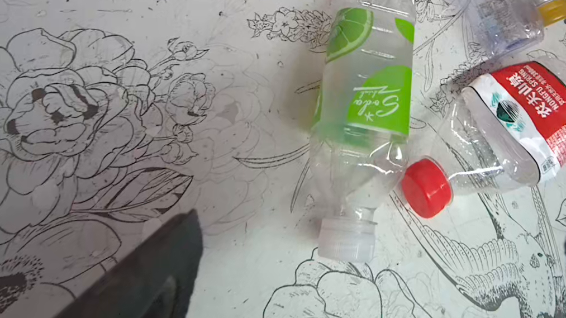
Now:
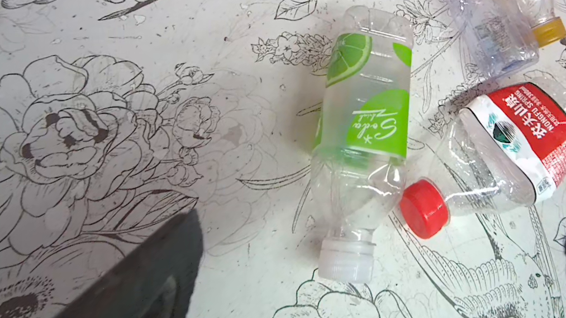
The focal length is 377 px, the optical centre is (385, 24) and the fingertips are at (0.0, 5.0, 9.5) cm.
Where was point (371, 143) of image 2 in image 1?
[373, 120]
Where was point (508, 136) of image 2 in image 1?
[511, 115]
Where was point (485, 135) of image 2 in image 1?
[488, 114]
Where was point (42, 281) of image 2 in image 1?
[30, 260]
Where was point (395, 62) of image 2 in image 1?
[398, 37]
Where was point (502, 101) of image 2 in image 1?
[506, 80]
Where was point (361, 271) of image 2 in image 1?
[361, 251]
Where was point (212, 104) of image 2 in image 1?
[206, 80]
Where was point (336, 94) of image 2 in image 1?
[335, 70]
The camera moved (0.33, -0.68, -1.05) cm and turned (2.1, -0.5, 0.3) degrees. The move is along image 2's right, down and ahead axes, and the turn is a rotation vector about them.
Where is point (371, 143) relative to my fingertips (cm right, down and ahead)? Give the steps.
Same point in image 1: (373, 120)
Lens distortion: small
Without the rotation = (373, 120) rotated by (-2.1, 0.5, -0.3) degrees = (377, 135)
Disparity in y = 135 - 143 = -8 px, too small to triangulate
Depth by eye: about 23.2 cm
Right of the camera: about -0.8 cm
Down from the camera: about 6.8 cm
From the fingertips = (right, down, depth) - fingertips = (-0.8, 6.8, 23.2) - (0.0, 5.0, 9.5) = (-0.8, 1.8, 13.7) cm
Would closing now pinch that exact spot? no
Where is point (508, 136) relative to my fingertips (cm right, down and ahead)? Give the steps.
Same point in image 1: (511, 115)
Lens distortion: small
Without the rotation = (511, 115) rotated by (-2.1, 0.5, -0.3) degrees = (516, 129)
Disparity in x = 516 - 508 = 8 px, too small to triangulate
Depth by eye: about 30.0 cm
Right of the camera: about 9.8 cm
Down from the camera: about 8.4 cm
From the fingertips = (right, down, depth) - fingertips = (9.8, 8.4, 30.0) - (0.0, 5.0, 9.5) = (9.8, 3.4, 20.5) cm
Would closing now pinch that exact spot? no
